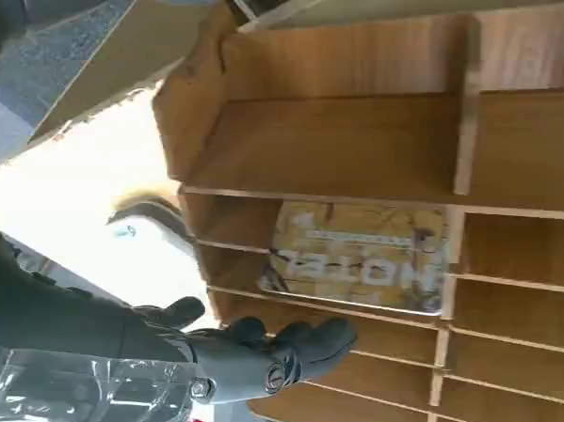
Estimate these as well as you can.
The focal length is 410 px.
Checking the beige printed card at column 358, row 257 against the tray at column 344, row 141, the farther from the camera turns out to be the tray.
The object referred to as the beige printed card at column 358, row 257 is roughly 5 centimetres long.
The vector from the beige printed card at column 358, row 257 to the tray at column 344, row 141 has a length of 5 centimetres.
